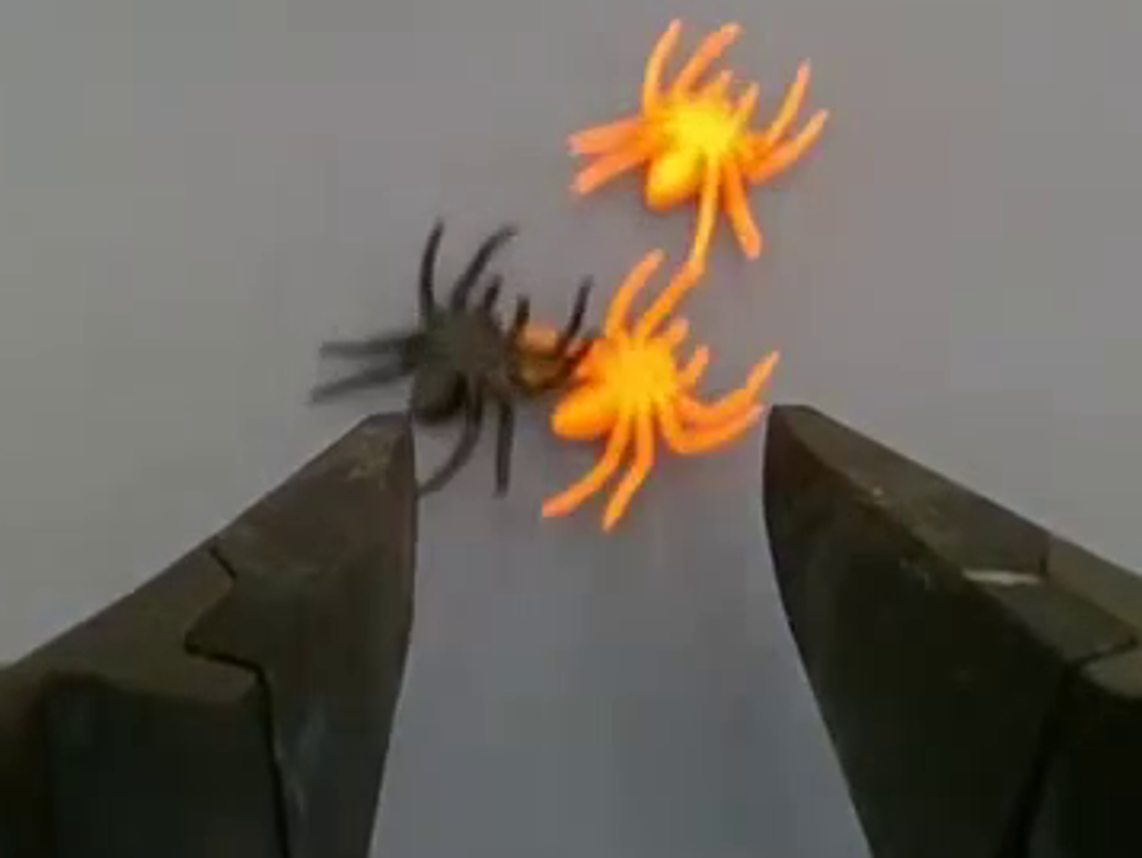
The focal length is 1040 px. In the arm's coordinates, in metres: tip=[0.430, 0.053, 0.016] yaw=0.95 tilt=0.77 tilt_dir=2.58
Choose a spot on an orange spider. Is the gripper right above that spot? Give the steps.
Orange spider: at (642, 393)
Where the gripper would land: (580, 505)
Gap right in the picture: about 0.009 m
Gap up in the picture: about 0.014 m
Picture right, in the arm's axes = (cos(yaw), sin(yaw)) = (cos(0.95), sin(0.95)) = (0.582, 0.813)
Picture up, in the arm's axes = (-sin(yaw), cos(yaw)) = (-0.813, 0.582)
Move = gap right * picture right + gap up * picture up = 0.009 * (0.582, 0.813) + 0.014 * (-0.813, 0.582) = (-0.006, 0.015) m
Target = tip + move = (0.430, 0.053) + (-0.006, 0.015) = (0.424, 0.068) m
Distance to move = sqrt((-0.006)^2 + 0.015^2) = 0.016 m
Lined up (within 0.02 m)? 0.016 < 0.02, so yes
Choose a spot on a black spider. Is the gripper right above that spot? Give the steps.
Black spider: at (451, 352)
Where the gripper would land: (580, 505)
Gap right in the picture: about -0.015 m
Gap up in the picture: about 0.019 m
Picture right, in the arm's axes = (cos(yaw), sin(yaw)) = (cos(0.95), sin(0.95)) = (0.582, 0.813)
Picture up, in the arm's axes = (-sin(yaw), cos(yaw)) = (-0.813, 0.582)
Move = gap right * picture right + gap up * picture up = -0.015 * (0.582, 0.813) + 0.019 * (-0.813, 0.582) = (-0.024, -0.001) m
Target = tip + move = (0.430, 0.053) + (-0.024, -0.001) = (0.406, 0.052) m
Distance to move = sqrt((-0.024)^2 + (-0.001)^2) = 0.024 m
Lined up (within 0.02 m)? 0.024 >= 0.02, so no
